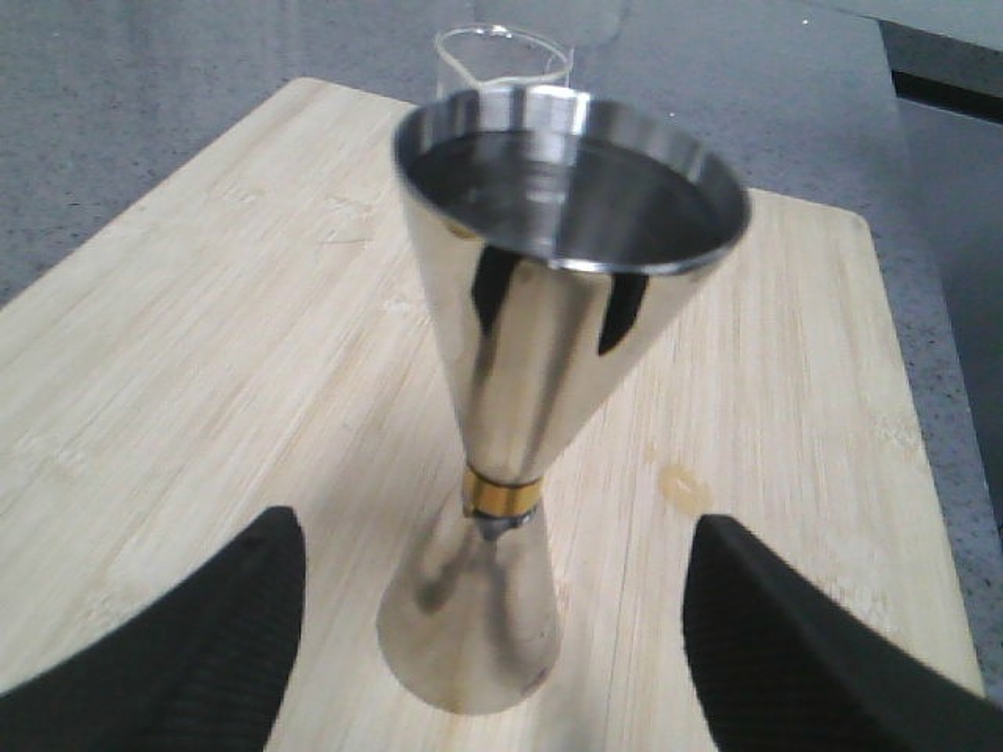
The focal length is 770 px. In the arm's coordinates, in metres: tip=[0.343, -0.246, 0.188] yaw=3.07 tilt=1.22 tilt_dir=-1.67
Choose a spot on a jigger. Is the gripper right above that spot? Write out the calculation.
Jigger: pixel (569, 218)
Going straight down, the gripper lands at: (499, 563)
Error right in the image: about 0.005 m
Error up in the image: about 0.028 m
Image right, in the arm's axes = (cos(yaw), sin(yaw)) = (cos(3.07), sin(3.07)) = (-0.997, 0.072)
Image up, in the arm's axes = (-sin(yaw), cos(yaw)) = (-0.072, -0.997)
Move = error right * image right + error up * image up = 0.005 * (-0.997, 0.072) + 0.028 * (-0.072, -0.997) = (-0.007, -0.028) m
Goal = tip + move = (0.343, -0.246) + (-0.007, -0.028) = (0.336, -0.274) m
Length of the move = sqrt((-0.007)^2 + (-0.028)^2) = 0.029 m
Lined up (within 0.02 m)? 0.029 >= 0.02, so no
